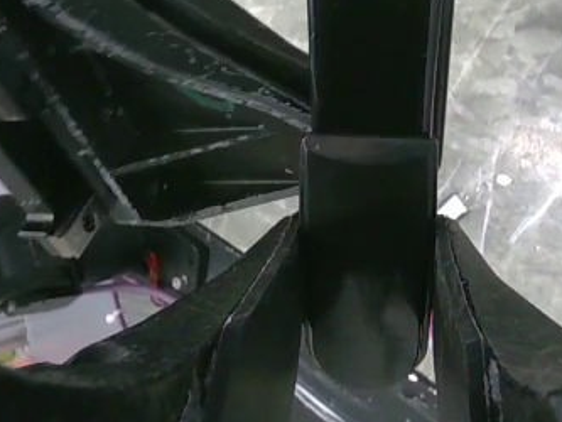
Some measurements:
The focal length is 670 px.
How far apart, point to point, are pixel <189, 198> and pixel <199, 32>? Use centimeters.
5.1
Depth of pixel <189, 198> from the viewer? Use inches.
8.2
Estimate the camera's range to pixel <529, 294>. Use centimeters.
33.1
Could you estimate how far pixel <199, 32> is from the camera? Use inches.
7.2
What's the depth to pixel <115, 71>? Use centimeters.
18.7
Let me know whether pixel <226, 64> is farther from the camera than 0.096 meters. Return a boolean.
True
